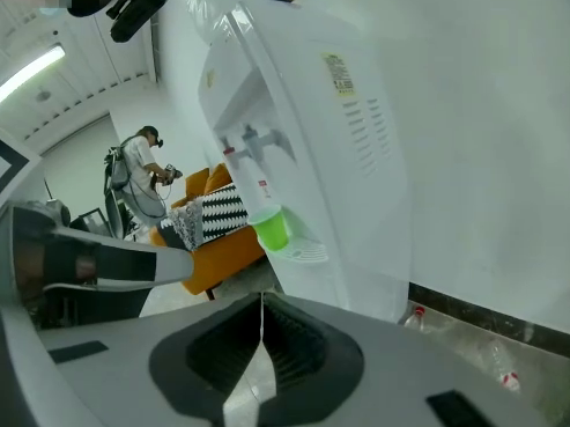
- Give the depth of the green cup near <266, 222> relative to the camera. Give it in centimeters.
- Around 31.3 cm.
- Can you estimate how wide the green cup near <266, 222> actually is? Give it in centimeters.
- I'd say 5.8 cm.
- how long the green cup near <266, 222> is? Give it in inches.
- Probably 3.6 in.
